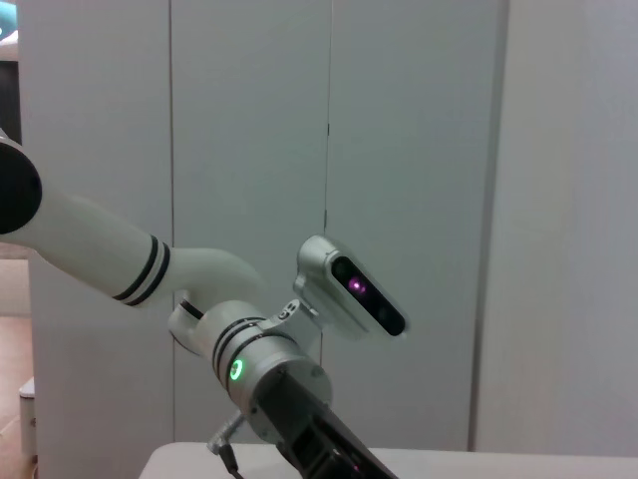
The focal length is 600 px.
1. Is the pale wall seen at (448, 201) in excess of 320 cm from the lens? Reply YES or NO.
NO
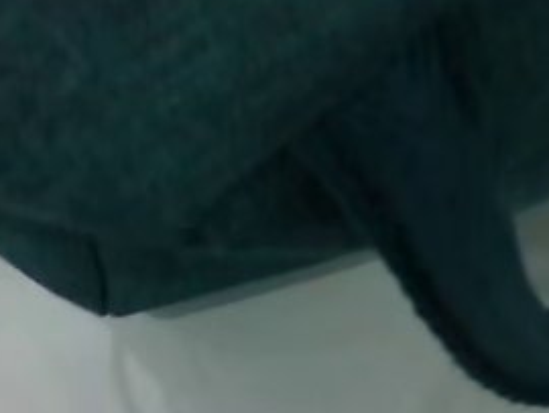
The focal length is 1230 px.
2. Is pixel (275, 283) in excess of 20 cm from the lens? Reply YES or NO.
YES
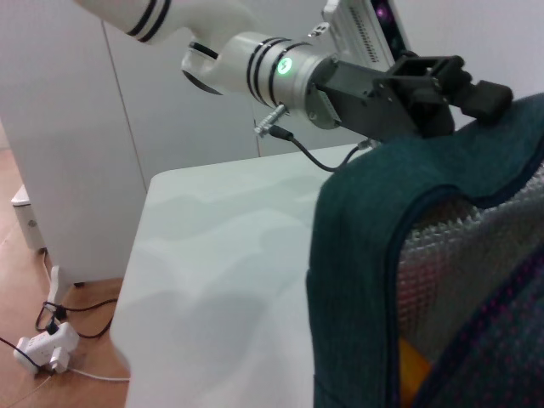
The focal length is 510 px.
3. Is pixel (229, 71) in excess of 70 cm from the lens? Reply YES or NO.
NO
